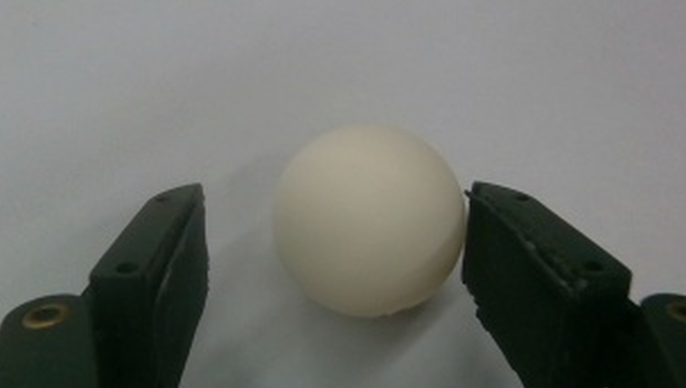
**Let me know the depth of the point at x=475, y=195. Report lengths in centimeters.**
about 9.3 centimeters

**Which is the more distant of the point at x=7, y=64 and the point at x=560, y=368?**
the point at x=7, y=64

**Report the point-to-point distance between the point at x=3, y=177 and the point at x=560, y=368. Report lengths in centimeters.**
about 13.1 centimeters

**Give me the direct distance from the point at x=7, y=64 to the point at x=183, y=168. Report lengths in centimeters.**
about 6.7 centimeters

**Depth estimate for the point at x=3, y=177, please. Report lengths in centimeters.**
about 11.8 centimeters

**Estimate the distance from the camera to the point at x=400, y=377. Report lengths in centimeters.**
about 11.0 centimeters

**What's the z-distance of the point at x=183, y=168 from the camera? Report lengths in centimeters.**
about 12.9 centimeters

